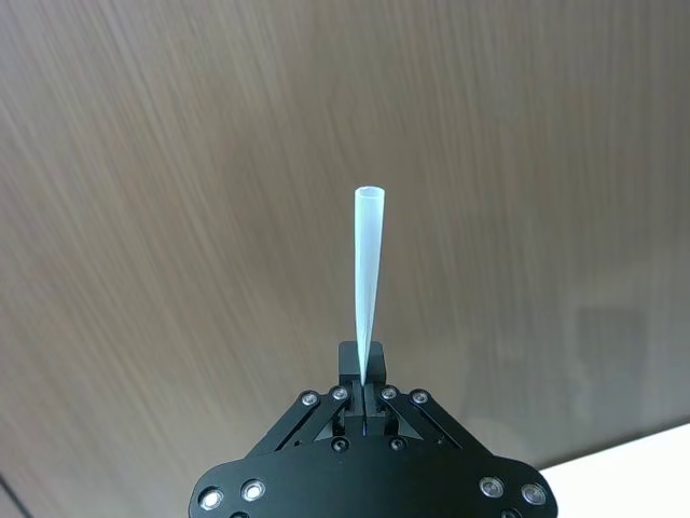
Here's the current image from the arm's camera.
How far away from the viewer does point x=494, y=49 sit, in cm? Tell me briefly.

The z-distance from the camera to point x=494, y=49 is 27.8 centimetres.

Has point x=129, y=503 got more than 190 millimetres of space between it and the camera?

yes

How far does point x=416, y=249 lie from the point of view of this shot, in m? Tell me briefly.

Relative to the camera, point x=416, y=249 sits at a depth of 0.320 metres.

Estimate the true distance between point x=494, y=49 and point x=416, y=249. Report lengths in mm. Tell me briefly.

The distance of point x=494, y=49 from point x=416, y=249 is about 145 millimetres.

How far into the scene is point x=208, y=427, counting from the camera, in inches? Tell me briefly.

The z-distance from the camera to point x=208, y=427 is 13.5 inches.

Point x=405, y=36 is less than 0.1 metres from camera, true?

no

